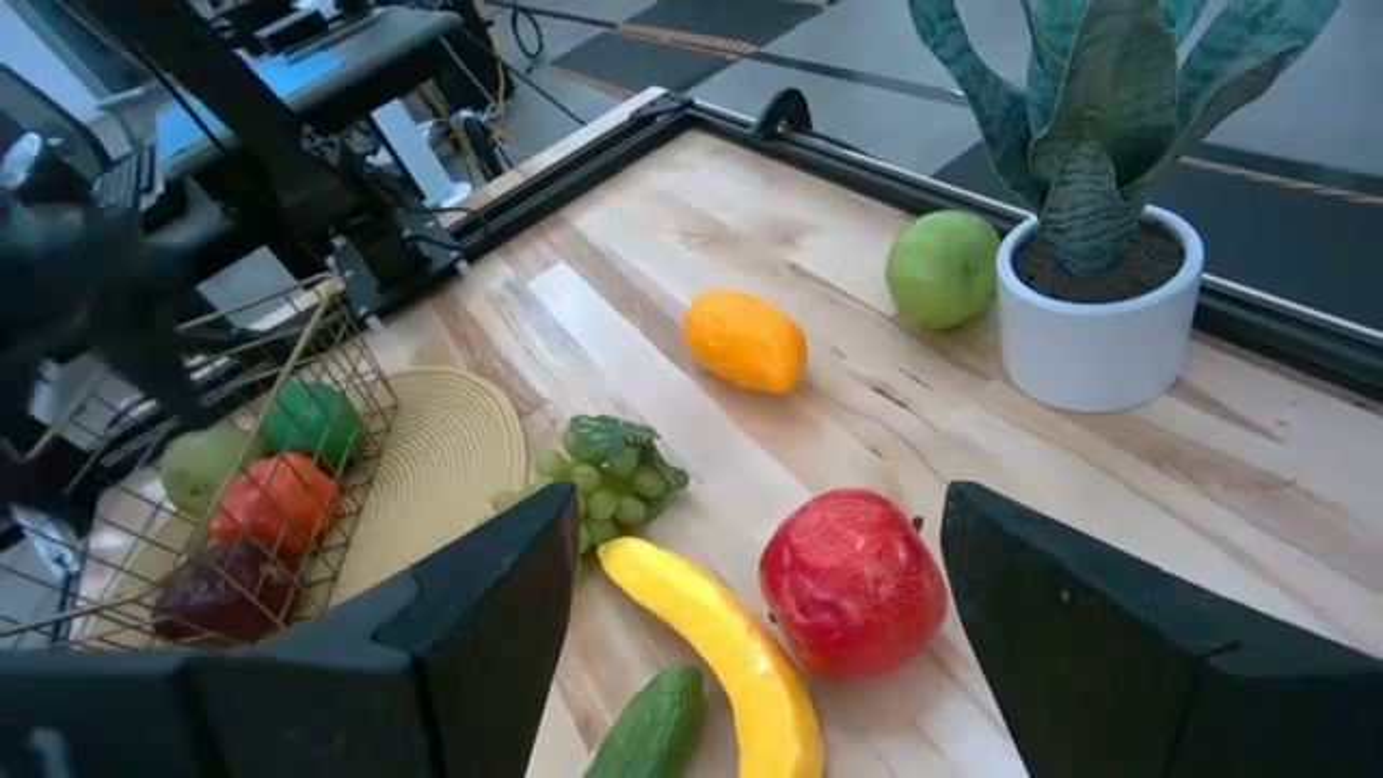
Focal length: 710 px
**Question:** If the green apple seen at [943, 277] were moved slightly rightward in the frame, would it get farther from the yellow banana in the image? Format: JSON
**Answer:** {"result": "yes"}

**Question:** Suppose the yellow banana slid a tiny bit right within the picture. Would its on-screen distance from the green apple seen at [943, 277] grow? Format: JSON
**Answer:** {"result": "no"}

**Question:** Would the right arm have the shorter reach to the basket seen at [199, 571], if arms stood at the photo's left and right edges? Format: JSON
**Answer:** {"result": "no"}

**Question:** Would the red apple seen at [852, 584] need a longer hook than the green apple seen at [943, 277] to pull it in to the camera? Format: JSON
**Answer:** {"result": "no"}

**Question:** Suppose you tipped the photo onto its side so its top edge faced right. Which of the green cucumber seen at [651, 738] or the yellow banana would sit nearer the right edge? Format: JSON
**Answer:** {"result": "the yellow banana"}

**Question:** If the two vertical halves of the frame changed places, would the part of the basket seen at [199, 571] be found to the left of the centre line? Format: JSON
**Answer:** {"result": "no"}

